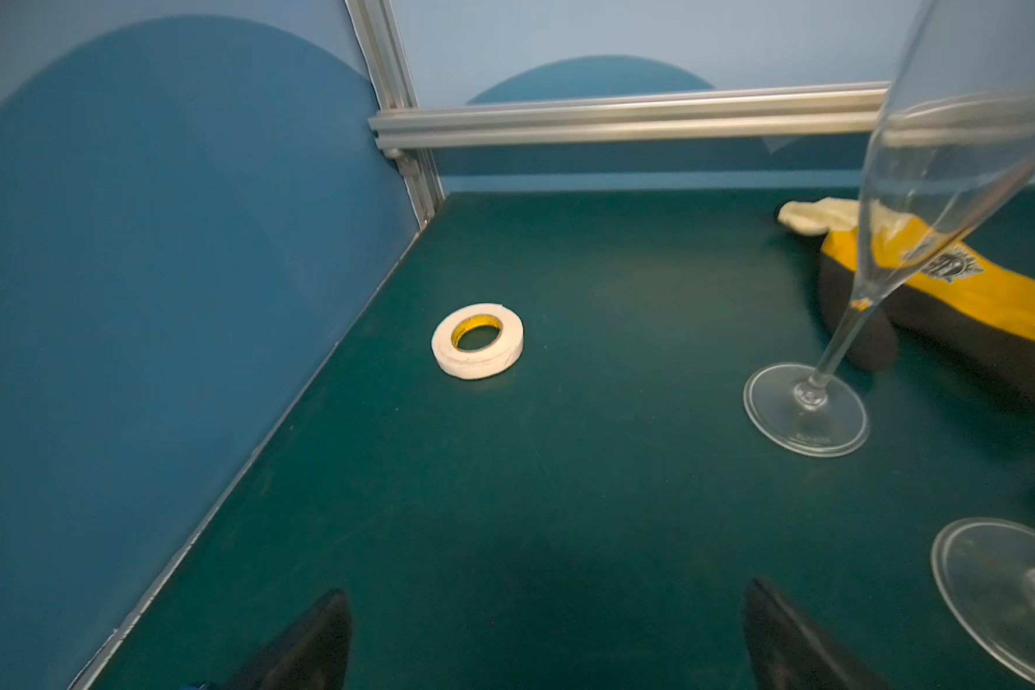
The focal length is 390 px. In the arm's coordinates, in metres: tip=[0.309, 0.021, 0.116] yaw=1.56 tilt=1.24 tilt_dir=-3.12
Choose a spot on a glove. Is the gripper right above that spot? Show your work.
Glove: at (959, 307)
Where the gripper would land: below the picture
Offset right in the picture ~ 0.265 m
Offset up in the picture ~ 0.176 m
Picture right, in the arm's axes = (cos(yaw), sin(yaw)) = (cos(1.56), sin(1.56)) = (0.011, 1.000)
Picture up, in the arm's axes = (-sin(yaw), cos(yaw)) = (-1.000, 0.011)
Move = offset right * picture right + offset up * picture up = 0.265 * (0.011, 1.000) + 0.176 * (-1.000, 0.011) = (-0.173, 0.267) m
New position = tip + move = (0.309, 0.021) + (-0.173, 0.267) = (0.136, 0.288) m
Length of the move = sqrt((-0.173)**2 + 0.267**2) = 0.318 m
Lined up (within 0.02 m)? 0.318 >= 0.02, so no
